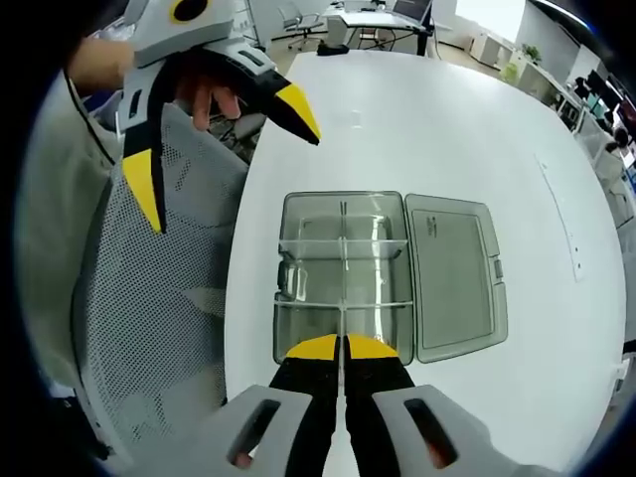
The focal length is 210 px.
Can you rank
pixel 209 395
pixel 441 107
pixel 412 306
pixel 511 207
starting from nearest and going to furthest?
1. pixel 412 306
2. pixel 209 395
3. pixel 511 207
4. pixel 441 107

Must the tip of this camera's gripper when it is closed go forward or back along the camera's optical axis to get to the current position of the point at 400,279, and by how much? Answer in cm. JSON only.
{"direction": "forward", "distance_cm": 6.2}

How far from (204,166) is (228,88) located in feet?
0.445

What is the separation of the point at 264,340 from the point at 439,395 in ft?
0.632

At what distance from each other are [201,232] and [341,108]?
12.07 inches

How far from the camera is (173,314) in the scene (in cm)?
18.1

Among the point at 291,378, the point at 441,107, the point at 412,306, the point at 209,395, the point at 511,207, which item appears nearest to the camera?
the point at 291,378

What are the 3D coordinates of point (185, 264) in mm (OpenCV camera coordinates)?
(-183, 29, 209)

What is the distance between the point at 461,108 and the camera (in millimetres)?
326

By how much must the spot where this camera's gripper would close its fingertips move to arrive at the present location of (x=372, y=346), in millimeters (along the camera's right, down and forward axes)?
(7, -5, -37)

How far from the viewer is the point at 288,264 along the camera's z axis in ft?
0.638

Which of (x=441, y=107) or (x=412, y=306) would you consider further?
(x=441, y=107)

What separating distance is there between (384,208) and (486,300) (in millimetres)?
153

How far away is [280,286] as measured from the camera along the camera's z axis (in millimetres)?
177

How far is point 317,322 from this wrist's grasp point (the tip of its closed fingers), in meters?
0.084

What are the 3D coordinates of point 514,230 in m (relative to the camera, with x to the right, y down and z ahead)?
(0.263, -0.017, 0.223)

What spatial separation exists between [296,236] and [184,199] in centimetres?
15.6

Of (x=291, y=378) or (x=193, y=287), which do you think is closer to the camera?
(x=291, y=378)

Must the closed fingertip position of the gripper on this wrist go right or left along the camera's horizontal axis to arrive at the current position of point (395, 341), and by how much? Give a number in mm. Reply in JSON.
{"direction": "right", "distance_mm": 50}

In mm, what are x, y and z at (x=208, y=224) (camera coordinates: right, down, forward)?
(-168, -23, 241)

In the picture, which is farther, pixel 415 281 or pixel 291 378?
pixel 415 281

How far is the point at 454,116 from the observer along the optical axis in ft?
1.027

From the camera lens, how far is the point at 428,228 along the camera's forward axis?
202 millimetres

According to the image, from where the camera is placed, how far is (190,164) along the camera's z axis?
0.208m

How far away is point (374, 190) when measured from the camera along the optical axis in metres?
0.255

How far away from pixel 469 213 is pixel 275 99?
229 millimetres

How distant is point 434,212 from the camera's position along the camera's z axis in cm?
20.8
